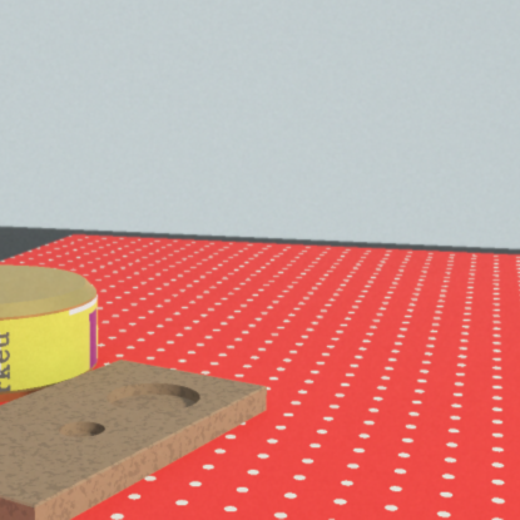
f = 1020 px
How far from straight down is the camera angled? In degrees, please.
About 80°.
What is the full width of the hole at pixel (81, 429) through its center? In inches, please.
About 0.5 inches.
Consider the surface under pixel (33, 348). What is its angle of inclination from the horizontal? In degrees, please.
About 90°.
